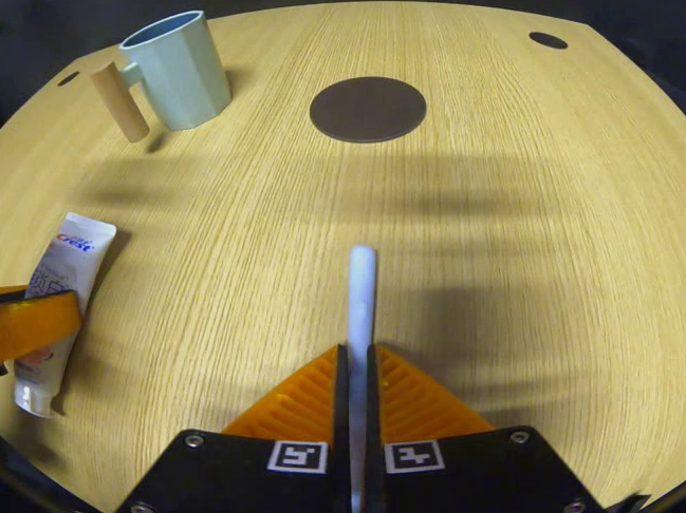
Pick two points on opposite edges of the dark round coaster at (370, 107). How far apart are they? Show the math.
Real size ≈ 8.6 cm
Edges: (310, 109), (425, 109)
Size in pixels = 425 − 310 = 115 px
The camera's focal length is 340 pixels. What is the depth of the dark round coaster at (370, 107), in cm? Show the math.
Distance from the camera = focal length × real size / size in pixels = 340 × 8.6 / 115 = 25.4 cm
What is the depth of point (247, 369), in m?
0.14
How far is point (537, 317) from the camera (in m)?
0.14
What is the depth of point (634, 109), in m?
0.23
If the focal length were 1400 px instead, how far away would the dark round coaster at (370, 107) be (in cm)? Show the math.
Distance from the camera = focal length × real size / size in pixels = 1400 × 8.6 / 115 = 104.7 cm
